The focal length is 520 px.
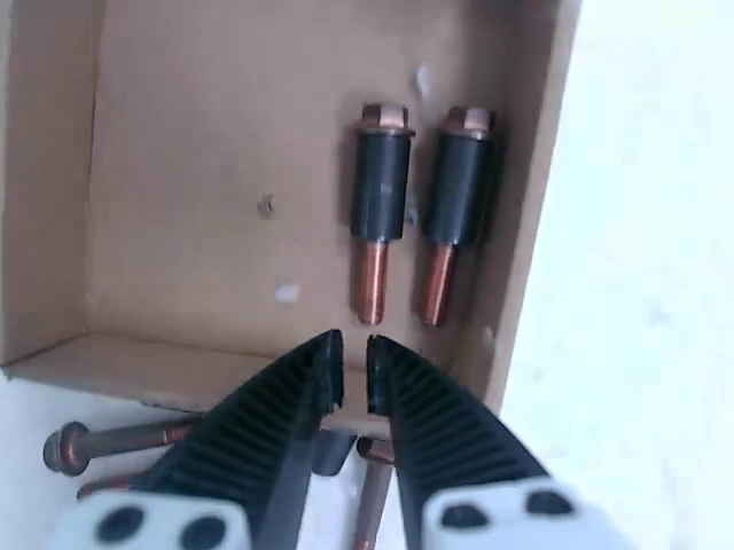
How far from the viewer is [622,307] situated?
19.3 centimetres

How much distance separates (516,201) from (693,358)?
9.9cm

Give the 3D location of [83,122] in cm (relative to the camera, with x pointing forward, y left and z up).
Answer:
(17.8, 10.1, 5.3)

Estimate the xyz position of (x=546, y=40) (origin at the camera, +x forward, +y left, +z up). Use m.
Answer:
(0.151, -0.049, 0.068)

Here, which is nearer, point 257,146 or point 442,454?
point 442,454

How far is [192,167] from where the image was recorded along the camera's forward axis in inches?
7.49

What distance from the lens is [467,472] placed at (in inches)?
3.37

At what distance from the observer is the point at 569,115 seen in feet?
0.60

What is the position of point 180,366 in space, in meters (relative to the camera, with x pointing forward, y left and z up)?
(0.183, 0.070, -0.032)

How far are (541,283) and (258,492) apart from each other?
14.0 centimetres

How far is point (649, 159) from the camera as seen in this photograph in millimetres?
184

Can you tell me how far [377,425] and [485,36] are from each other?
136mm

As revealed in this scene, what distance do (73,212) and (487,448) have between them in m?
0.16

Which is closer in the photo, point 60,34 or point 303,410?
point 303,410

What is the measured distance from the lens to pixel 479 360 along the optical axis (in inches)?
6.74

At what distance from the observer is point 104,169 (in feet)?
0.62

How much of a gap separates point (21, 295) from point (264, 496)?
0.13 metres

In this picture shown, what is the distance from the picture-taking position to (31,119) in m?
0.15

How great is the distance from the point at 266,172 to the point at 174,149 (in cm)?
3.4

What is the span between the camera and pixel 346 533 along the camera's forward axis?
8.39 inches

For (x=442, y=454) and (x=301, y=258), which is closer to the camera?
(x=442, y=454)
